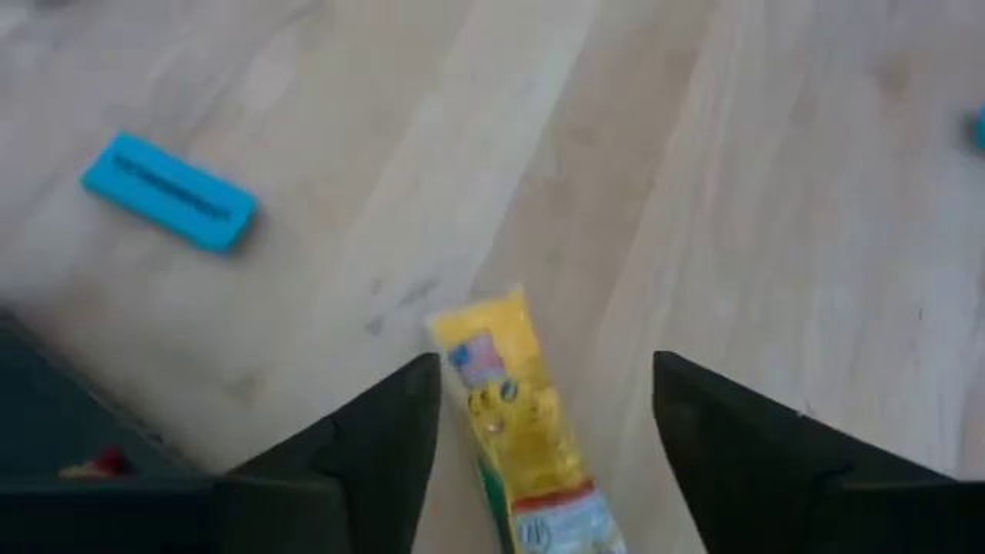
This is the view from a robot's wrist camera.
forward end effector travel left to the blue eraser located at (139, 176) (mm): 66
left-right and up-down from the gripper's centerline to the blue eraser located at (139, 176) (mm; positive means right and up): -127, 33
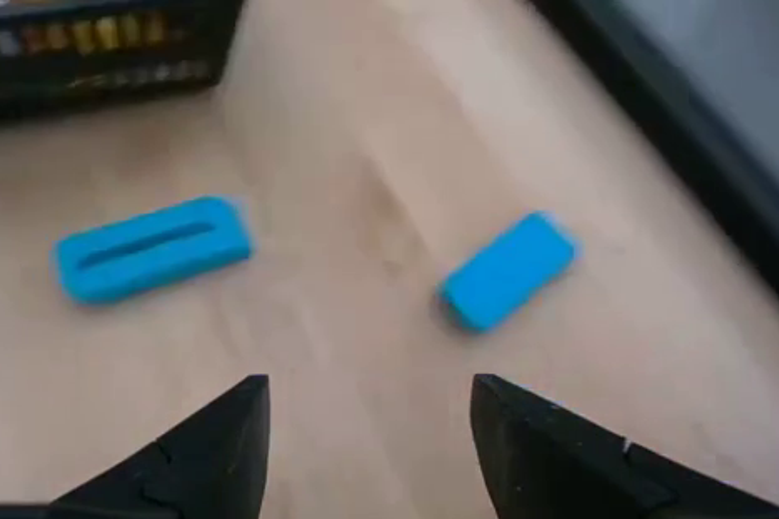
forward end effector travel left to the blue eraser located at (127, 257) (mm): 67
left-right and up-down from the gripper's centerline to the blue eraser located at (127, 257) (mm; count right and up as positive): -70, 10
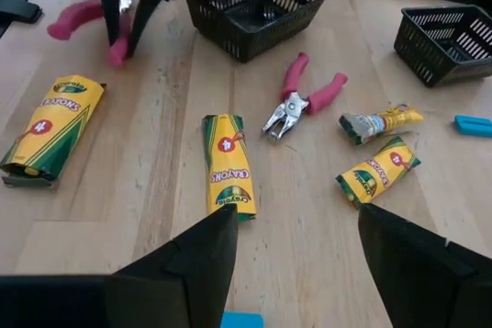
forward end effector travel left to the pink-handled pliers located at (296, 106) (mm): 210
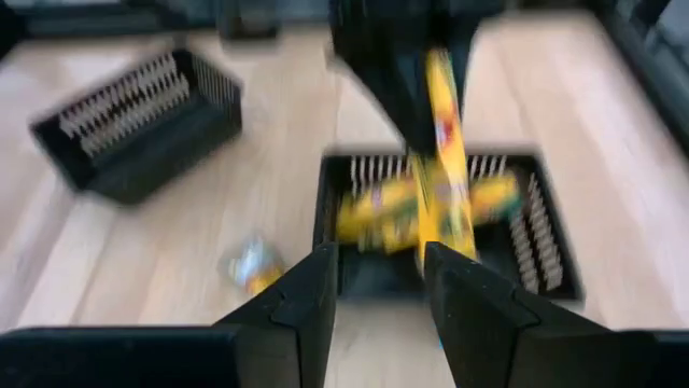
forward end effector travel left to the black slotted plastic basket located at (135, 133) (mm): 255
